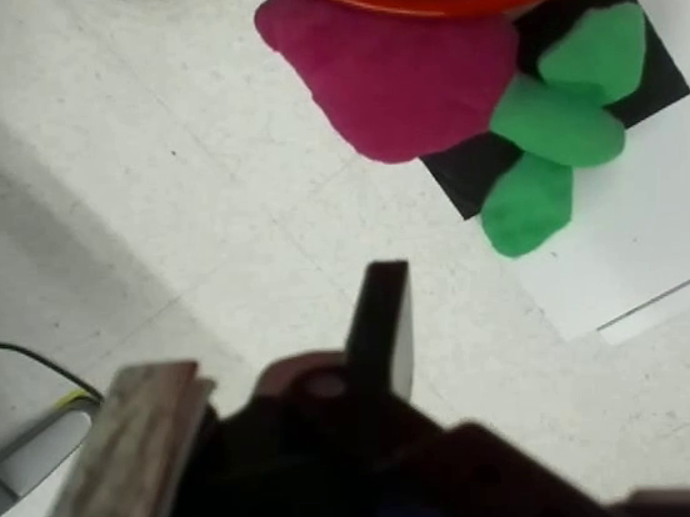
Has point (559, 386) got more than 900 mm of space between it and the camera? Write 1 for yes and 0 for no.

1

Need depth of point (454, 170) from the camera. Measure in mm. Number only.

307

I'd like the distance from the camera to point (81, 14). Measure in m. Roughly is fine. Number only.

1.35

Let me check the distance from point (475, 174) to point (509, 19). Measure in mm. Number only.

61

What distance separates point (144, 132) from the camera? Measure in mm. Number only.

1414

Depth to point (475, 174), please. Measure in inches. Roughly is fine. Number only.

12

